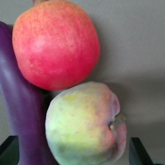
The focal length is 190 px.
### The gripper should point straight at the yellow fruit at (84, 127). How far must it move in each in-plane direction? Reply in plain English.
Correction is 0.008m right and 0.020m up.

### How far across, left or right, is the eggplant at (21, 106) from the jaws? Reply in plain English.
Roughly 0.051m left.

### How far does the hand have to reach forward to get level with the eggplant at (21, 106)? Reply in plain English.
0.016m from the fingertips.

